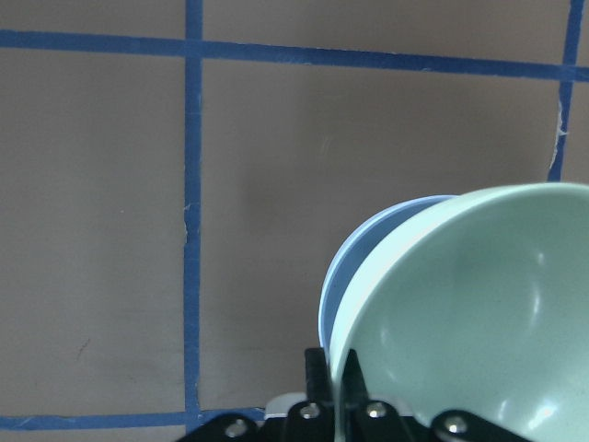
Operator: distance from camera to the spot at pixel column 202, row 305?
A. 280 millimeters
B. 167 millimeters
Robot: A
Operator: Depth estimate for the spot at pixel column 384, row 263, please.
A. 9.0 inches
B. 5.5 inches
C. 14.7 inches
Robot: B
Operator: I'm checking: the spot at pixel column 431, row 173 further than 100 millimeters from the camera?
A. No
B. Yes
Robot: B
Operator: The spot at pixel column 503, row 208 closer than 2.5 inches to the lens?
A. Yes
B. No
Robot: B
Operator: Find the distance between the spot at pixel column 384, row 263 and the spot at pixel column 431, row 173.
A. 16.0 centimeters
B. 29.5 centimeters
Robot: A
